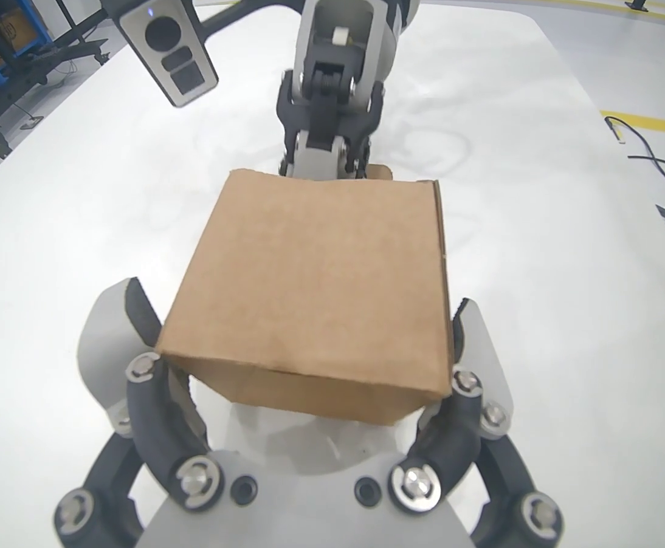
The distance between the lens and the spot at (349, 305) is 8.1 cm.
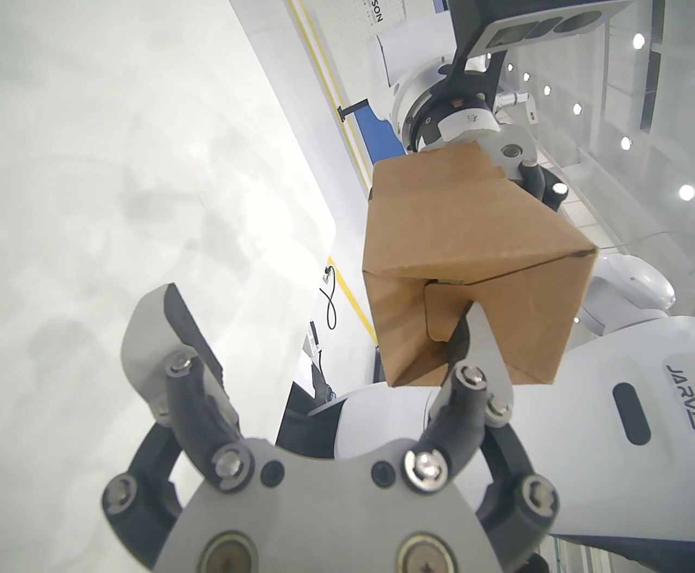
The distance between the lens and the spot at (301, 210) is 55.9 cm.
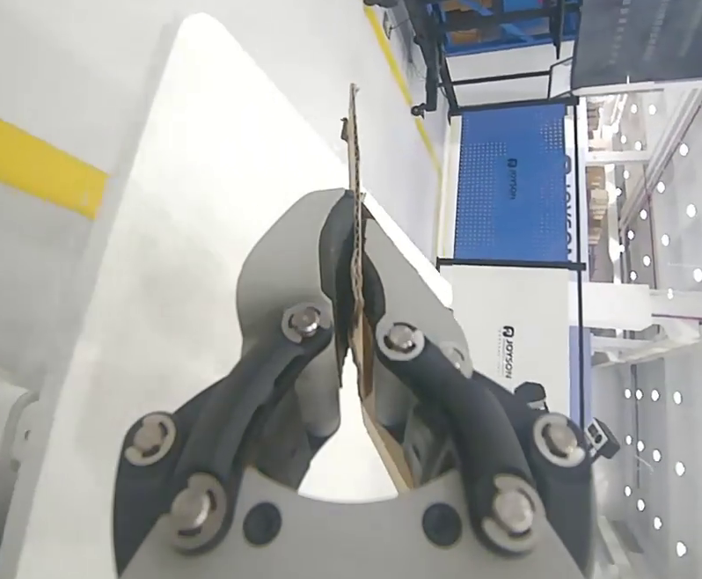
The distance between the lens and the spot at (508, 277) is 352.2 cm.
